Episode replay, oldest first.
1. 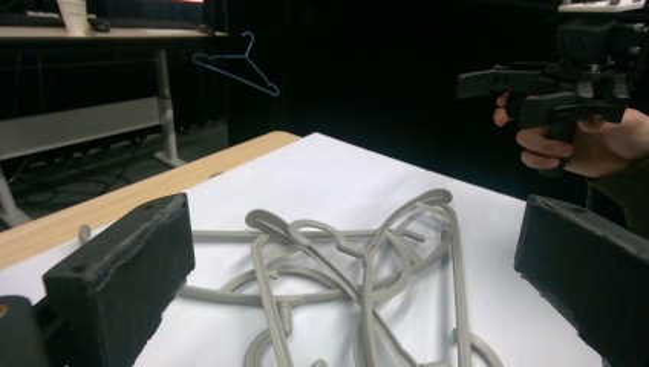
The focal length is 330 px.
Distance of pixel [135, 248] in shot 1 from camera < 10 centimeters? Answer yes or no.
Yes
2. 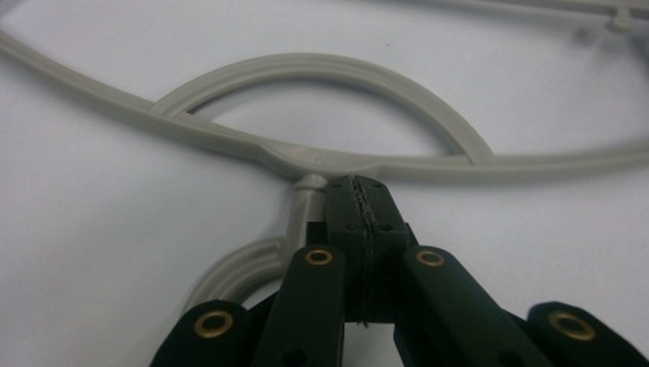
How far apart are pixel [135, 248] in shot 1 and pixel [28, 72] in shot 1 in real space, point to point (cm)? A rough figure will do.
Approx. 206 centimeters
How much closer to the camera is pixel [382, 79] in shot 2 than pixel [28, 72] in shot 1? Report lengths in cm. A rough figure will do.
142 centimeters
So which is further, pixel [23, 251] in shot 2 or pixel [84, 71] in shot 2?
Pixel [84, 71] in shot 2
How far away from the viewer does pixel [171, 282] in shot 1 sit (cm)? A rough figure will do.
Approx. 8 centimeters
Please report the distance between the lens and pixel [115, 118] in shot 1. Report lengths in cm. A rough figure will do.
Approx. 181 centimeters
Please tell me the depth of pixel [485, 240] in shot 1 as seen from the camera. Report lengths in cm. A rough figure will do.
Approx. 44 centimeters
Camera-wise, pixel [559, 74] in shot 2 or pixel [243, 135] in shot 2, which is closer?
Pixel [243, 135] in shot 2
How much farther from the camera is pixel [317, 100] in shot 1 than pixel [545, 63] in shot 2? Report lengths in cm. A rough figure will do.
103 centimeters
